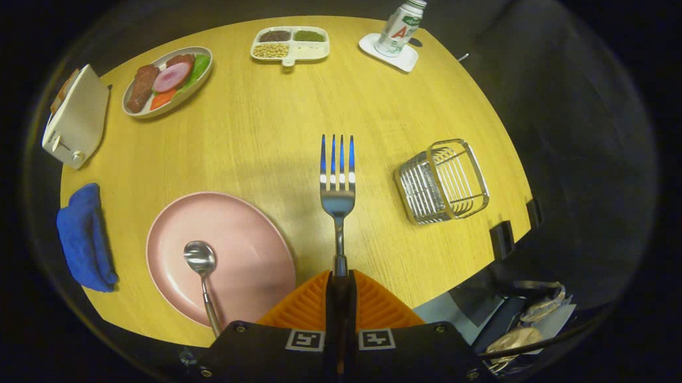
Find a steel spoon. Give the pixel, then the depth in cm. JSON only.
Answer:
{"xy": [201, 262], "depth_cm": 21.4}

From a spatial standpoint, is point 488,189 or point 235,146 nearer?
point 235,146

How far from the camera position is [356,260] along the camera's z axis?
27.6cm

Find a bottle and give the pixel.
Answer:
(400, 25)

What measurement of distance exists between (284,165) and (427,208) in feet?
0.678

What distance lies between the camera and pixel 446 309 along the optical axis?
3.688 feet

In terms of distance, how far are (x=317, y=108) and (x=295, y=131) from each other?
0.063 m

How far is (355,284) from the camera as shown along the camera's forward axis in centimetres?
11.7

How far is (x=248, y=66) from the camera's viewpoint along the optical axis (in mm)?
329

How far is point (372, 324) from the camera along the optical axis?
0.079 m

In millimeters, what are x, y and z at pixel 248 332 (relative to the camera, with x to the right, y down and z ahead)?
(-37, 64, 62)

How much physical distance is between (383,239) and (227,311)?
244 mm

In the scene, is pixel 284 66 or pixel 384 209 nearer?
pixel 384 209

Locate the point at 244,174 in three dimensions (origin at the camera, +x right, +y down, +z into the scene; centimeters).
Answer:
(-13.1, -2.7, 27.4)

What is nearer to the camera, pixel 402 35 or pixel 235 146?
pixel 235 146

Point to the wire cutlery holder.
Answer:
(443,182)

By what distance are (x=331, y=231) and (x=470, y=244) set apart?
25.3cm

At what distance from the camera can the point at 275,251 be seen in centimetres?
24.5

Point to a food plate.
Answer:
(168, 80)

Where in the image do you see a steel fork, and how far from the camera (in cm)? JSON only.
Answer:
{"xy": [339, 201], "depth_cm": 14.5}

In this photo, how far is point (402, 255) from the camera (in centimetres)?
29.2

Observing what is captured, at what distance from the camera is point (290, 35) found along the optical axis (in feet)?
1.140

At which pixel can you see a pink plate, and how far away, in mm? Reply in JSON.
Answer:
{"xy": [246, 233], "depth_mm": 246}
